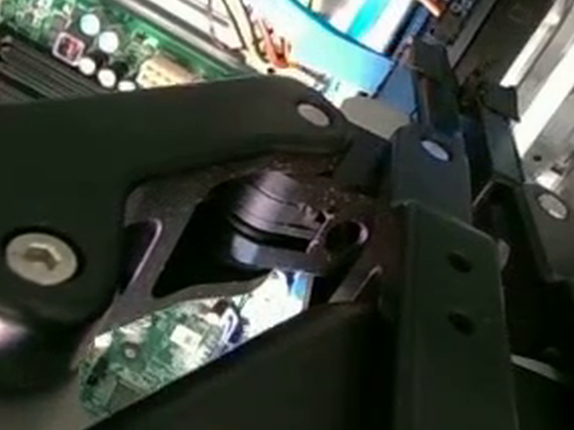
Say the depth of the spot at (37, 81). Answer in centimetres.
34.7
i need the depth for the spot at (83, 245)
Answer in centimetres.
7.8
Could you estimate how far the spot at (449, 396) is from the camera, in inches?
2.9
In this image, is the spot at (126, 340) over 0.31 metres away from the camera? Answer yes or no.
yes
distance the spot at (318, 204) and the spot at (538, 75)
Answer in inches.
3.3
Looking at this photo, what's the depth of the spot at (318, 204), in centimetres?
11.1
